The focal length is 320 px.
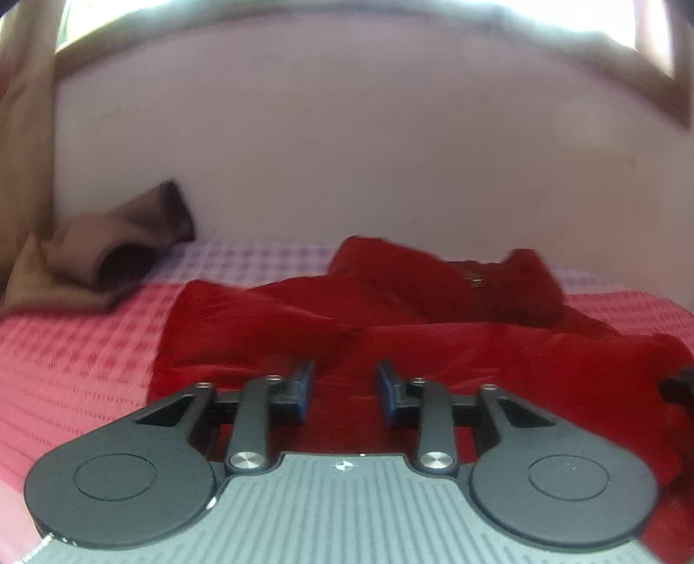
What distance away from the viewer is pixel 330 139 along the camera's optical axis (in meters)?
0.362

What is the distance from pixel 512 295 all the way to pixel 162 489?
0.993 ft

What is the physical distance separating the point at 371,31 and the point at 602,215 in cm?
40.8

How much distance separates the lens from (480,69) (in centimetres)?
29.8

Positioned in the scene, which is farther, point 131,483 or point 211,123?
point 211,123

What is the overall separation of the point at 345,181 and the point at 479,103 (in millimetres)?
196

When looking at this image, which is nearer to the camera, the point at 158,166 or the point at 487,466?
the point at 487,466

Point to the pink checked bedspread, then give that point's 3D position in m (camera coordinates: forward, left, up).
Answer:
(74, 347), at (0.253, 0.294, -0.061)

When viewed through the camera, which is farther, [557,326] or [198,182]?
[198,182]

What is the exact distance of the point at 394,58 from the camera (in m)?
0.305

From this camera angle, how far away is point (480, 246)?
413 mm

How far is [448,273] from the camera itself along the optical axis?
0.282 meters

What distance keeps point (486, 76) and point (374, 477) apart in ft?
1.364

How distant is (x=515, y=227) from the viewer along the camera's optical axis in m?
0.394

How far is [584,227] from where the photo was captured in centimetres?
37.9

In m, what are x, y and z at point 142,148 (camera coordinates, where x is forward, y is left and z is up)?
(0.372, 0.301, 0.209)

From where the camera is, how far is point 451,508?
0.047m

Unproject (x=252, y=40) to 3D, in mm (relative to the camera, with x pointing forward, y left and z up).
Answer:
(299, 116, 307)

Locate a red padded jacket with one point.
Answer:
(434, 330)
